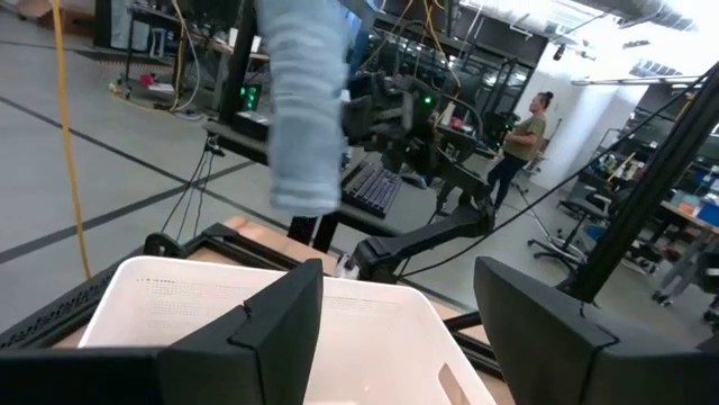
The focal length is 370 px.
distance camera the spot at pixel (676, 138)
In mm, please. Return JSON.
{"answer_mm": 562}
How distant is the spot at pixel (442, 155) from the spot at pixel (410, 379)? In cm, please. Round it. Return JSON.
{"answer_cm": 36}
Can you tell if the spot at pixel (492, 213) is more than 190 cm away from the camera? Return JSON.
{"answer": false}
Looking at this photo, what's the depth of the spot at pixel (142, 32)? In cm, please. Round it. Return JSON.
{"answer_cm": 487}
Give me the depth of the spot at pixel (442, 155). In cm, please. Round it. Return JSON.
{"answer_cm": 62}
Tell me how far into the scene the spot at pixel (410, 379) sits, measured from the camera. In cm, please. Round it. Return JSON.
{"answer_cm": 49}
